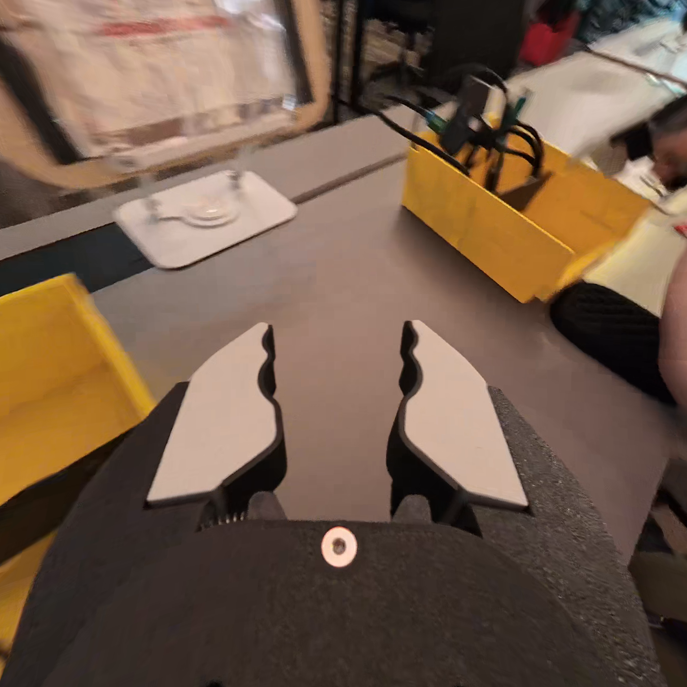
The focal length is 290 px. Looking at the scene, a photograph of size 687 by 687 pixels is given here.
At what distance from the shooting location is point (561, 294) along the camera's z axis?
1.382 feet

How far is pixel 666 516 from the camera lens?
1.376 ft

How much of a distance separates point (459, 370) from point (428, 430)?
30 mm

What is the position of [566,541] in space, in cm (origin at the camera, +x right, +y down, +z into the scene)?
(4.2, 3.7, 5.5)

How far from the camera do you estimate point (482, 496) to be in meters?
0.061

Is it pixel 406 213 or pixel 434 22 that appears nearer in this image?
pixel 406 213

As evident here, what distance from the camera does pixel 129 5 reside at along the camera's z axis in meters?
0.234

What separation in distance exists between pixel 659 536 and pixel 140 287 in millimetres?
719

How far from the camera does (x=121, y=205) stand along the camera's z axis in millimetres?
438

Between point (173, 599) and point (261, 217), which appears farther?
point (261, 217)

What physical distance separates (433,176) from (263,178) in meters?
0.290

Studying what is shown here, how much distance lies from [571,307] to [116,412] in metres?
0.556

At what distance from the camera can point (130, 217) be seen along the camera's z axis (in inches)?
16.54

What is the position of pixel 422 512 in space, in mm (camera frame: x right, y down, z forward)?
(16, 33, 58)

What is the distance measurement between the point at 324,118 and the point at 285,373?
2572 mm

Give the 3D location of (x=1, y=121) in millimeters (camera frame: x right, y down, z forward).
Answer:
(-257, -167, 217)

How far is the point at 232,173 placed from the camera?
0.464 metres

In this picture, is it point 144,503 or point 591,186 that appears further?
point 591,186

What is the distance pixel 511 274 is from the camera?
40.2 centimetres

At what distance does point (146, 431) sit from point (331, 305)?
31.7 cm

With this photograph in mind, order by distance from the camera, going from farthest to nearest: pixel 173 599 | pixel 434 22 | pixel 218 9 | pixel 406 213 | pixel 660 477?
pixel 434 22, pixel 406 213, pixel 660 477, pixel 218 9, pixel 173 599

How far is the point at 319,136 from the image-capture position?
0.610 metres

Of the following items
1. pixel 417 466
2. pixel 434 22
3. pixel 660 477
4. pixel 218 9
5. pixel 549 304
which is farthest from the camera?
pixel 434 22
